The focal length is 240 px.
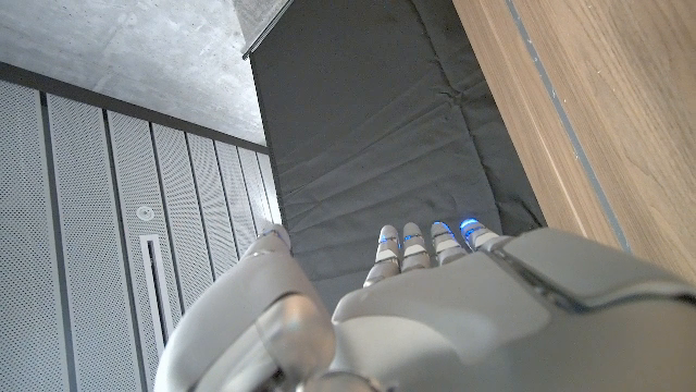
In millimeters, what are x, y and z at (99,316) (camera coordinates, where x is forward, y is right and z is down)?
(990, -1025, 408)

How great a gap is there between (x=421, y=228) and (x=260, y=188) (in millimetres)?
1612

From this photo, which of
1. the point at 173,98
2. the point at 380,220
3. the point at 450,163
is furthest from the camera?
the point at 173,98

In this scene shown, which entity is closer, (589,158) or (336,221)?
(589,158)

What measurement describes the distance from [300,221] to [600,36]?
36.25 inches

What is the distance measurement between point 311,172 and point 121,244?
0.971 m

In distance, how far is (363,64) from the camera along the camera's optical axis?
2.846 feet

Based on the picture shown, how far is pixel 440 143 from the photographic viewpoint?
0.726 meters

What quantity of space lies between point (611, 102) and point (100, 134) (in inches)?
70.45

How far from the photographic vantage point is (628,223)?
0.859 ft

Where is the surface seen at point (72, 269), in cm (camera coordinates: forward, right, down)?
(97.0, -111.4, 22.7)

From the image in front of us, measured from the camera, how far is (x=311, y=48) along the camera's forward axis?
40.09 inches

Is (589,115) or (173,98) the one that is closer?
(589,115)

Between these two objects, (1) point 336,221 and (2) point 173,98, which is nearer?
(1) point 336,221

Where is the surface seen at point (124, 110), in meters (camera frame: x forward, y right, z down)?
(1.330, -1.240, -0.494)

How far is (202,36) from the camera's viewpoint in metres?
1.159

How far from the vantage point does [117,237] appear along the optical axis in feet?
3.707

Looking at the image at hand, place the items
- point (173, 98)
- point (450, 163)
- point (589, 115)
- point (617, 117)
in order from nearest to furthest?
point (617, 117), point (589, 115), point (450, 163), point (173, 98)

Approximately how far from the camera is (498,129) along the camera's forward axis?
0.643 meters

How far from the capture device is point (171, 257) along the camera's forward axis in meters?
1.295

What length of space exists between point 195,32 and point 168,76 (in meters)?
0.319

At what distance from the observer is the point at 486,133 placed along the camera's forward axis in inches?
25.96

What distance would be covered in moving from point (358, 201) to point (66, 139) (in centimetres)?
134.1
